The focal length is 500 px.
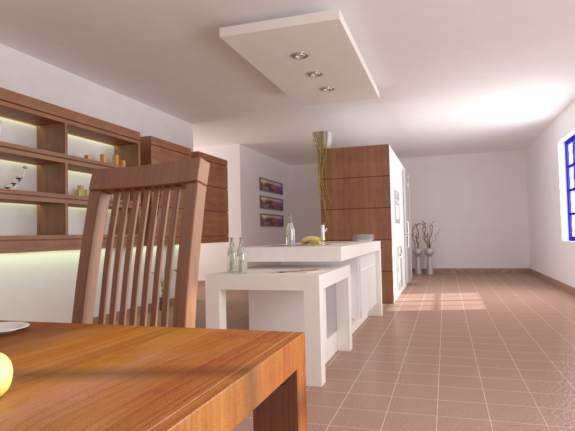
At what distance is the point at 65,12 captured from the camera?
352 cm

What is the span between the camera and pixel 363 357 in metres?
3.56

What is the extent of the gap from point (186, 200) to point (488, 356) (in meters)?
3.09

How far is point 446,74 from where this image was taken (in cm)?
512

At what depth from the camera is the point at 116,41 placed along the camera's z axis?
4077 mm

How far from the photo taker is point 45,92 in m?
4.50

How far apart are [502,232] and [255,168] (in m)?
5.21

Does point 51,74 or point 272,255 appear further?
point 51,74

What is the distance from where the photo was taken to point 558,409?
96.2 inches

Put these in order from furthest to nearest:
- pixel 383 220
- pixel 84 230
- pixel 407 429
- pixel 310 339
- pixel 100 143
pixel 383 220 → pixel 100 143 → pixel 310 339 → pixel 407 429 → pixel 84 230

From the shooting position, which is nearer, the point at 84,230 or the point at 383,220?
the point at 84,230

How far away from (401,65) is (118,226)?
3.31 meters

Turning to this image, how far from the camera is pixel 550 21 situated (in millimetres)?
3875

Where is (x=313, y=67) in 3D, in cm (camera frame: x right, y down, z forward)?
(23, -131, 439)

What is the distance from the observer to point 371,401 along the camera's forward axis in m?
2.62

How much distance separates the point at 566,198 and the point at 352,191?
130 inches

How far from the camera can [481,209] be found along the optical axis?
10.3m

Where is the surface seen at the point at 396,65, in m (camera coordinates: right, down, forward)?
(1.05, -1.45, 4.83)

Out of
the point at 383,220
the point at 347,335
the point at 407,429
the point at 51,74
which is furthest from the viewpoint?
the point at 383,220

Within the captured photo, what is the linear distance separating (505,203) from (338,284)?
7.63 meters

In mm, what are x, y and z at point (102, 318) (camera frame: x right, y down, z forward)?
(-424, 236, 1142)

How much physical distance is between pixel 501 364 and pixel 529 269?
7572mm

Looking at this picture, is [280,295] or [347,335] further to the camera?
[347,335]
